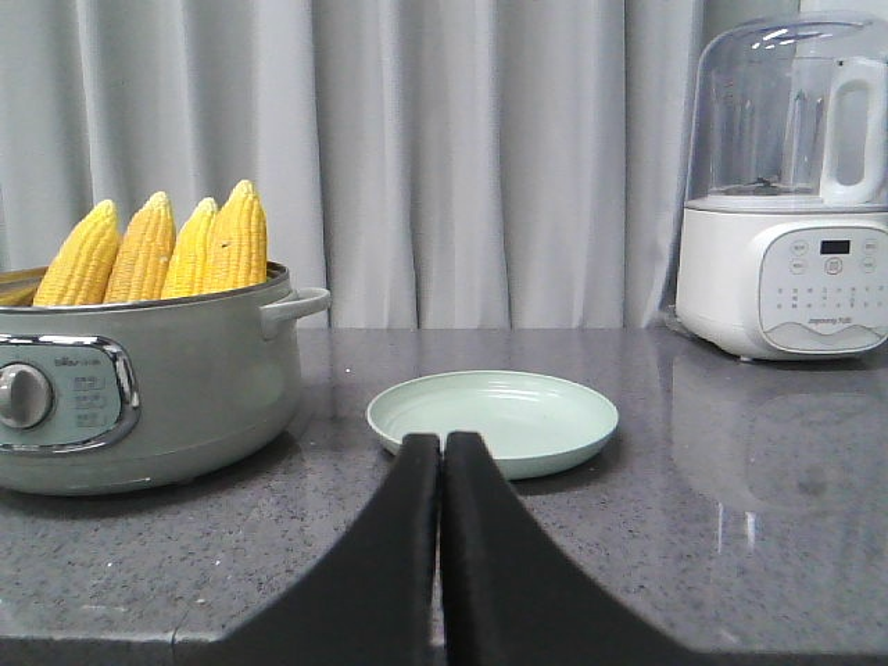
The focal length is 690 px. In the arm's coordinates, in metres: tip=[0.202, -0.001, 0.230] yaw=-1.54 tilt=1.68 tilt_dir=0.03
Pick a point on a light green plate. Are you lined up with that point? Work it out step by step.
Light green plate: at (541, 423)
Where the gripper would land if it went straight down: below the picture
Offset right in the picture ≈ 0.082 m
Offset up in the picture ≈ 0.405 m
Picture right, in the arm's axes = (cos(yaw), sin(yaw)) = (cos(-1.54), sin(-1.54)) = (0.031, -1.000)
Picture up, in the arm's axes = (-sin(yaw), cos(yaw)) = (1.000, 0.031)
Move = offset right * picture right + offset up * picture up = 0.082 * (0.031, -1.000) + 0.405 * (1.000, 0.031) = (0.408, -0.069) m
Goal = tip + move = (0.202, -0.001) + (0.408, -0.069) = (0.610, -0.070) m
Distance to move = sqrt(0.408^2 + (-0.069)^2) = 0.414 m
Lined up (within 0.02 m)? 0.414 >= 0.02, so no
